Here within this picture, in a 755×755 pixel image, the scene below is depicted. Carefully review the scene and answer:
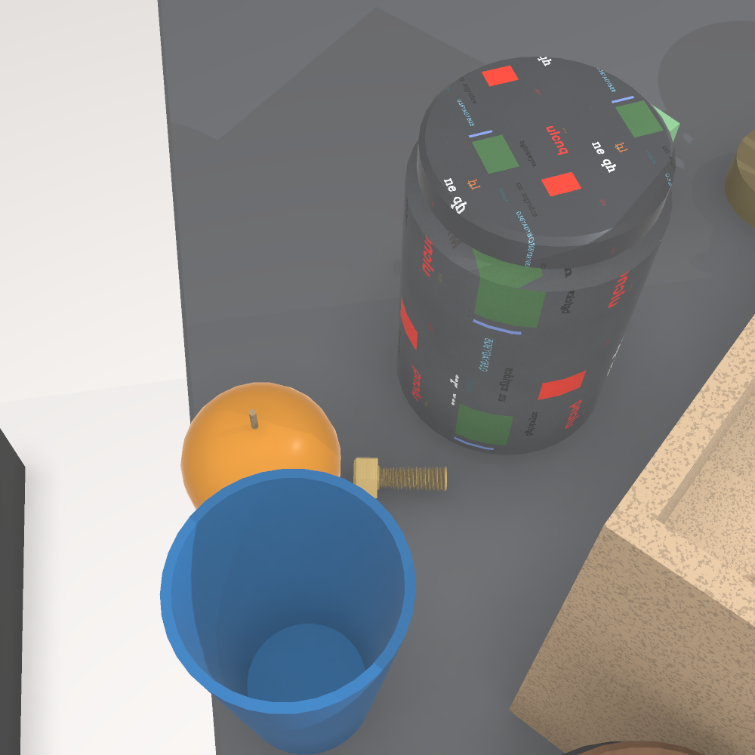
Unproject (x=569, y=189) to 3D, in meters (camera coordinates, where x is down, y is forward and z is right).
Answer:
(-0.058, 0.312, 0.059)

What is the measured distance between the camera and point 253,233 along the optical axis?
1.571 ft

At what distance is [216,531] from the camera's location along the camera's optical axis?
0.299m

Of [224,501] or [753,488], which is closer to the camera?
[224,501]

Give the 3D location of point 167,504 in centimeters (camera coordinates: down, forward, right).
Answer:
(13.8, 109.9, -22.8)

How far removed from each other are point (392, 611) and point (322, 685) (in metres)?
0.082

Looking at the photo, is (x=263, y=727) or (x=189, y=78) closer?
(x=263, y=727)

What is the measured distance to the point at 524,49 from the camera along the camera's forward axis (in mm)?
547

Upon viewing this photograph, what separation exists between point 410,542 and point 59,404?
0.853 m

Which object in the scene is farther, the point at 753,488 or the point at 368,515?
the point at 753,488

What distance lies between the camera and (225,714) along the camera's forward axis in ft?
1.194

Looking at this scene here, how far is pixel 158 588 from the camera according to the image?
41.33 inches

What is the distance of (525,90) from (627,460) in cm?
16.4

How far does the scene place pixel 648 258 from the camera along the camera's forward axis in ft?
1.069

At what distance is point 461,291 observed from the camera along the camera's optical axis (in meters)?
0.331

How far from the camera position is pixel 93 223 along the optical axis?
1.302m

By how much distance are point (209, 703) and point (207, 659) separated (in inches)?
28.94
